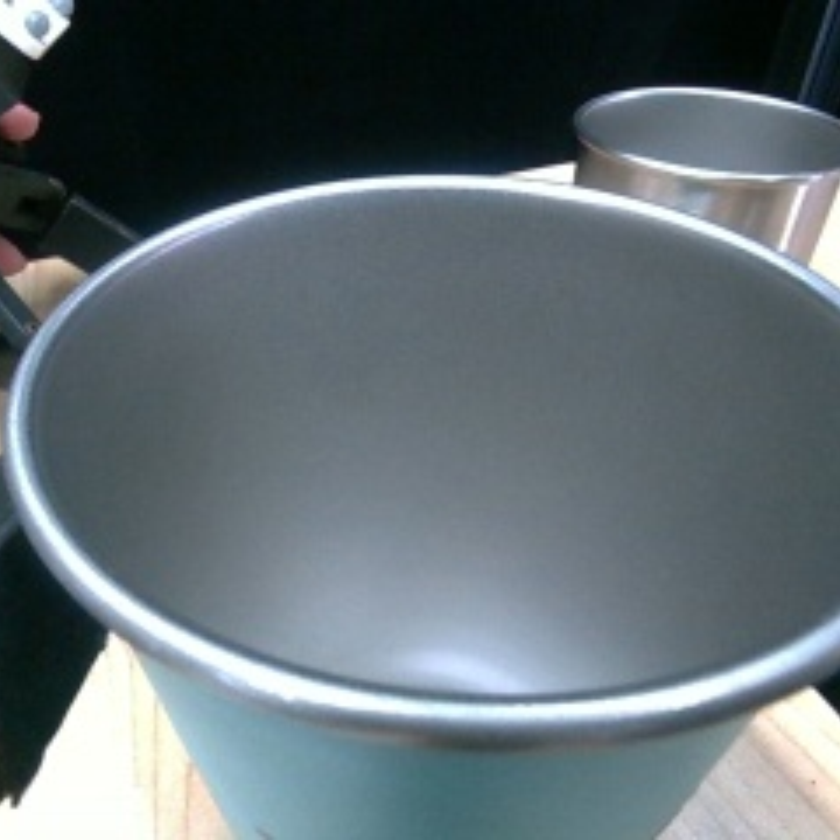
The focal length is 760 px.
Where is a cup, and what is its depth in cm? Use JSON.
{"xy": [656, 127], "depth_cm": 24.5}
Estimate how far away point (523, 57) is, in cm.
106.2
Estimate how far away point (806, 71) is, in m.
1.185
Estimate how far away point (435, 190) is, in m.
0.111
